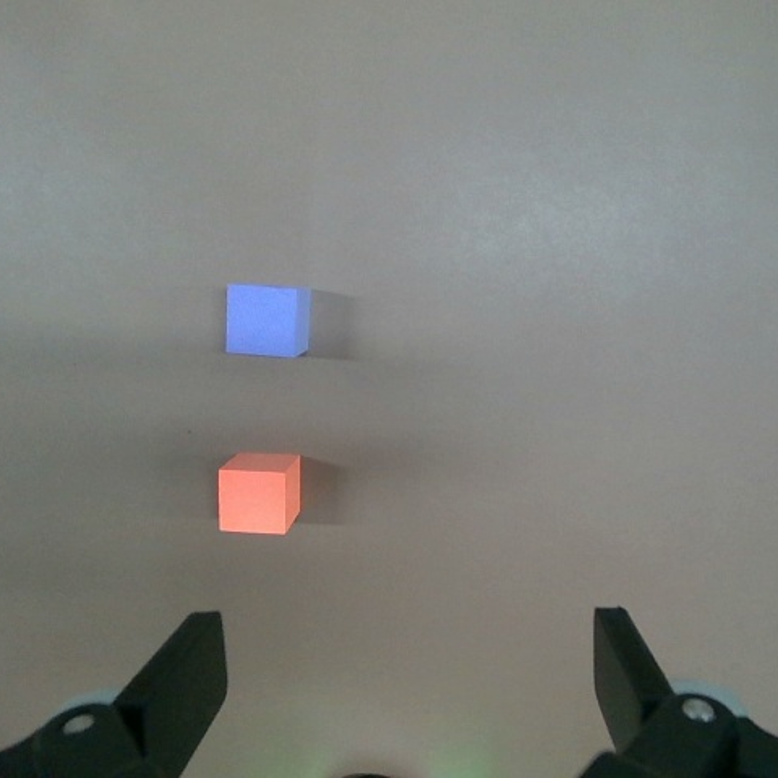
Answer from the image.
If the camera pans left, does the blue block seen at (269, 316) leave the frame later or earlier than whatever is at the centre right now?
later
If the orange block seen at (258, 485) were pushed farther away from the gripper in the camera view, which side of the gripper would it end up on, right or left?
left
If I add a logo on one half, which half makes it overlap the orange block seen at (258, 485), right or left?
left
